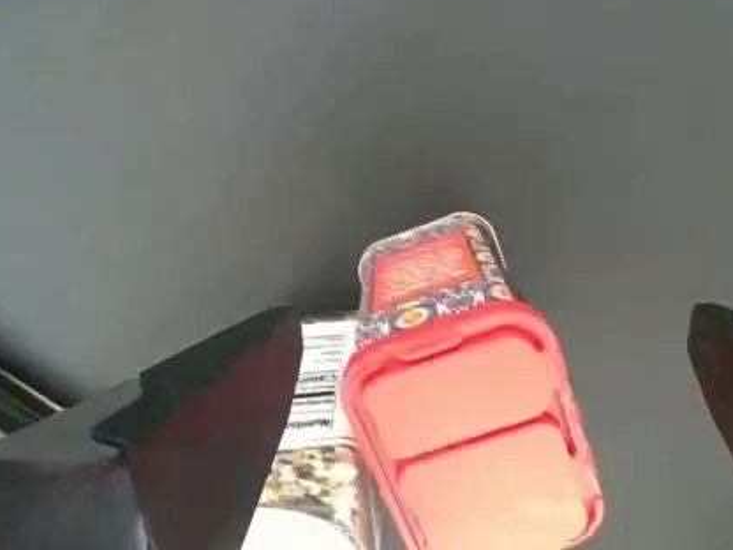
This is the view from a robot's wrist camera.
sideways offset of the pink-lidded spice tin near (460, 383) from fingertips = 0.5 cm to the left
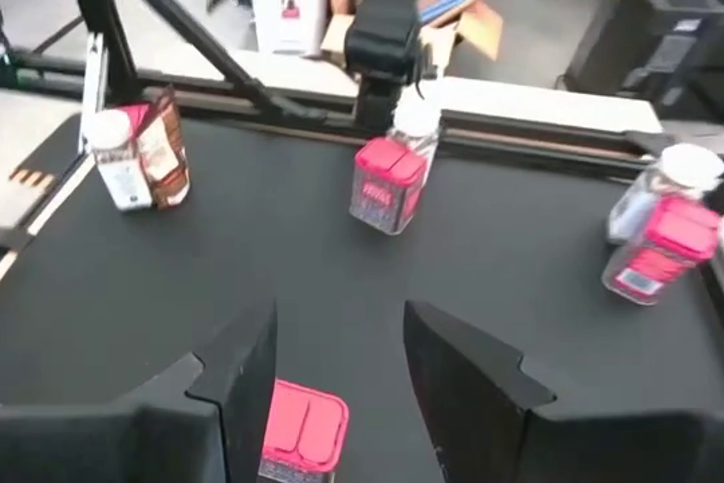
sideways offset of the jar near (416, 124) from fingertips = 10.6 cm to the right
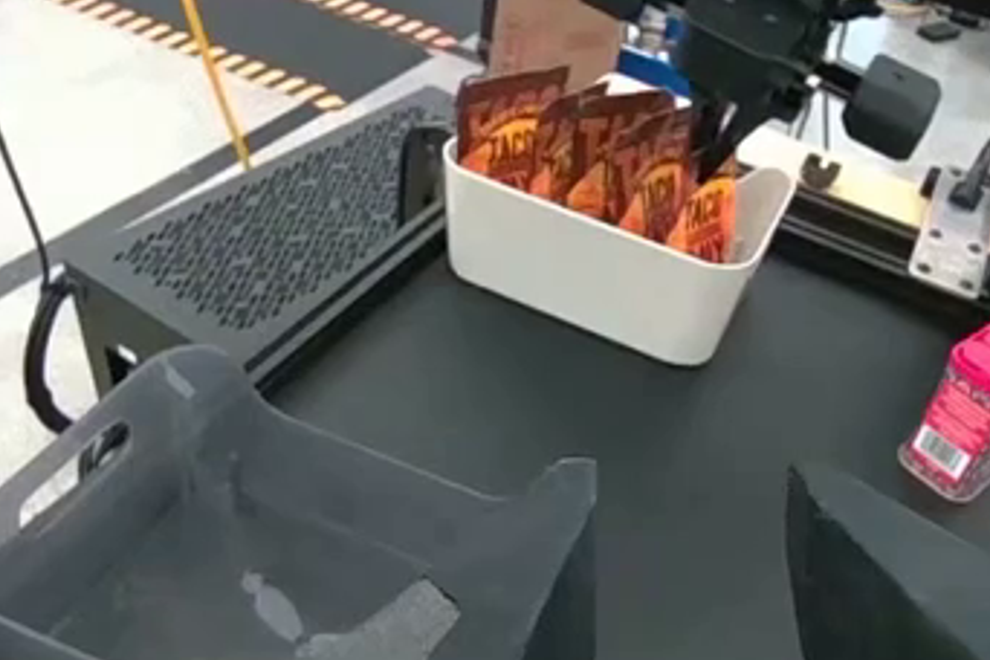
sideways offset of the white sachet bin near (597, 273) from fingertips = 1.5 cm to the left
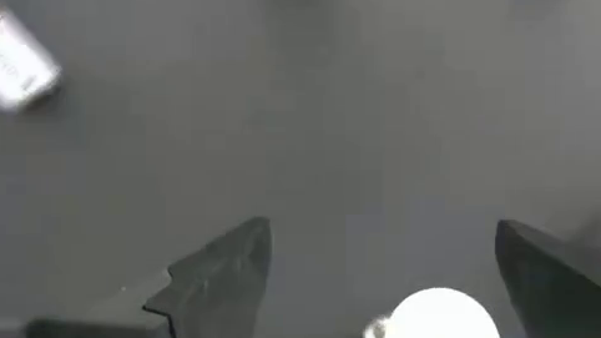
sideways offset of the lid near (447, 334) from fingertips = 2.9 cm to the right
